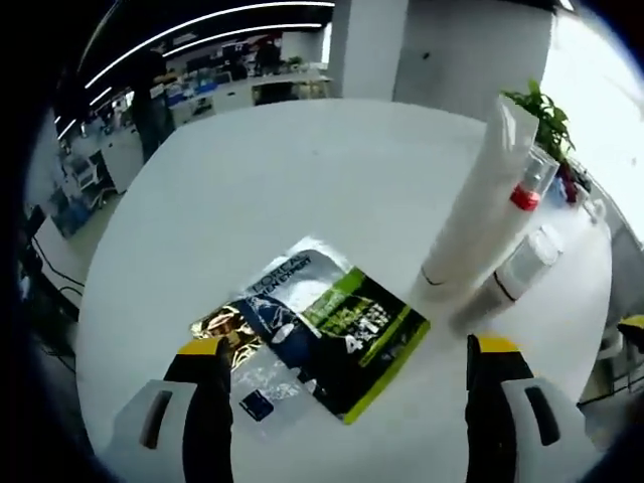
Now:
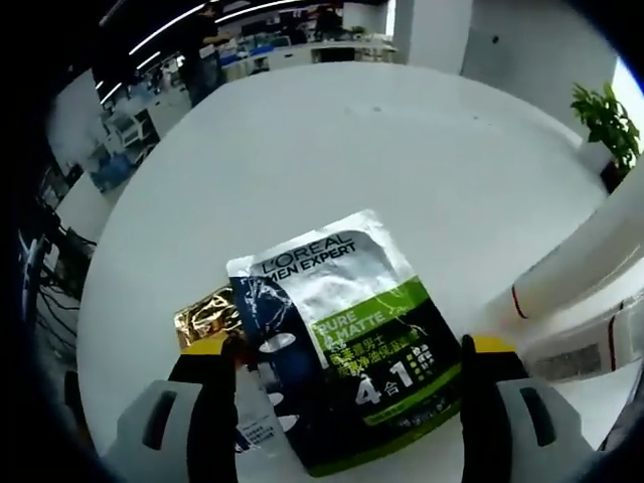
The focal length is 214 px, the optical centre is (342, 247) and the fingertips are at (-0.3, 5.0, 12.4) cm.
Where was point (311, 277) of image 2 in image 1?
[289, 285]
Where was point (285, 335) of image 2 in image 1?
[286, 326]
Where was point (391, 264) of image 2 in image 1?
[337, 263]
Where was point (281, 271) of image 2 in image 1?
[268, 287]
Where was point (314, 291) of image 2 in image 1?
[294, 293]
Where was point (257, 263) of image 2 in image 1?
[248, 287]
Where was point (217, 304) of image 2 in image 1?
[226, 313]
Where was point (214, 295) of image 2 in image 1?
[222, 307]
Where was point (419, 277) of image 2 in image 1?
[356, 266]
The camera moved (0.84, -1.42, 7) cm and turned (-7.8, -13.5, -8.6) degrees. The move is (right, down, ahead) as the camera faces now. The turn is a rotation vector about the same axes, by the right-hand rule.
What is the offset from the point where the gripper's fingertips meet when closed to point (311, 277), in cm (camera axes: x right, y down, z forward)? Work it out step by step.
Match in image 1: (289, 285)
Lens distortion: too large to triangulate
Depth ~ 14.0 cm
Right of the camera = (x - centre x) * depth / focal length = (311 - 342) * 14.0 / 214 = -2.0 cm
Down from the camera = (y - centre y) * depth / focal length = (277 - 247) * 14.0 / 214 = 2.0 cm
Offset = (right, down, depth) - fingertips = (-2.0, 2.0, 14.0) - (-0.3, 5.0, 12.4) = (-1.7, -3.0, 1.6) cm
Between the fingers? no
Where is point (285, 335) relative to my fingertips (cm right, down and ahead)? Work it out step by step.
Match in image 1: (286, 326)
Lens distortion: small
Without the rotation = (286, 326) rotated by (7.8, 13.5, 8.6) degrees = (330, 287)
Parallax in y = 287 - 335 = -48 px
Pixels from centre = 287 - 247 = 40 px
Depth = (focal length * move down - pixels from centre * move ahead) / parallax = (214 * (-1.42) - 40 * 7) / (-48) = (-303.88 - 280) / (-48) = -583.88 / (-48) = 12.2 cm
Right of the camera ~ -3.6 cm
Down from the camera ~ 5.5 cm
Offset = (right, down, depth) - fingertips = (-3.6, 5.5, 12.2) - (-0.3, 5.0, 12.4) = (-3.3, 0.5, -0.2) cm
Between the fingers? maybe
